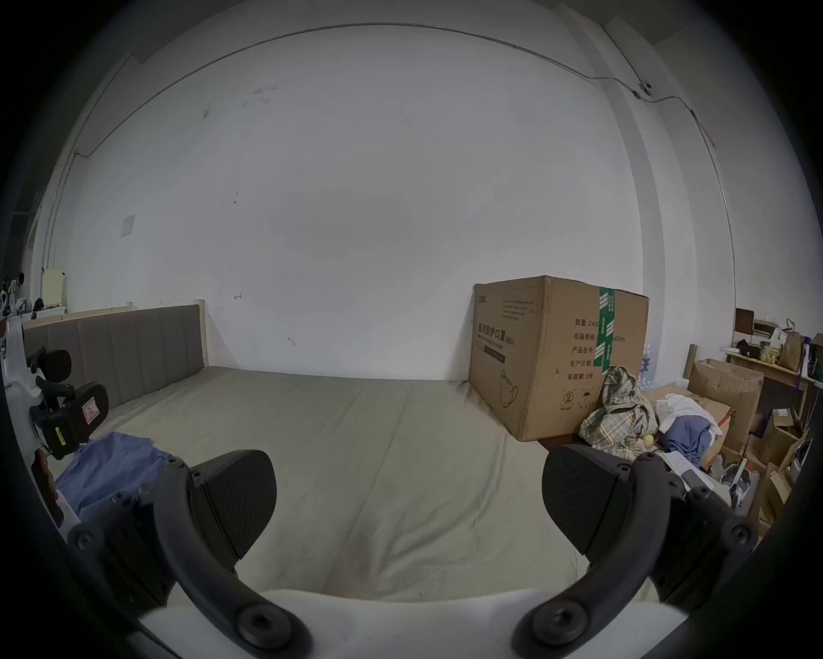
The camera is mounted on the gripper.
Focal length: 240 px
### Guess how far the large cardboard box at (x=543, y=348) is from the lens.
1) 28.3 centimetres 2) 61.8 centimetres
2

